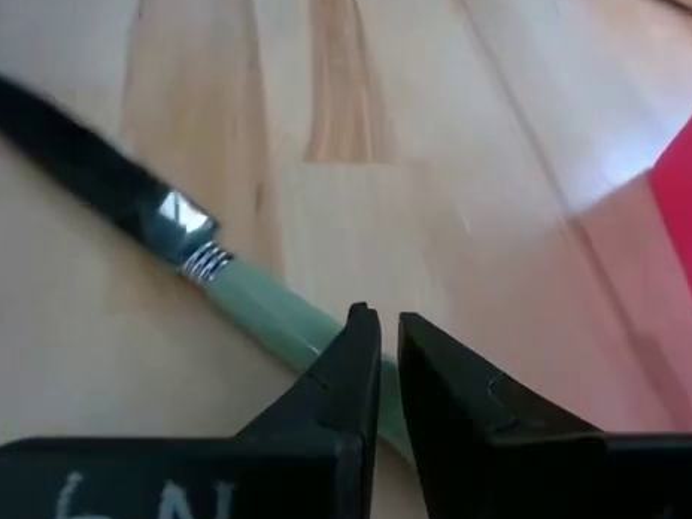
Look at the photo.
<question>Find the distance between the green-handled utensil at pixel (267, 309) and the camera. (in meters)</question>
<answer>0.110 m</answer>
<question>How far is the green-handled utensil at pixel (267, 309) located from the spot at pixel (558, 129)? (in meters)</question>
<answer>0.132 m</answer>
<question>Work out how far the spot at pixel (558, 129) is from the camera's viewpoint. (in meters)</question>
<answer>0.178 m</answer>
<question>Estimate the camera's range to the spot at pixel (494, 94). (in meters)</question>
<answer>0.179 m</answer>
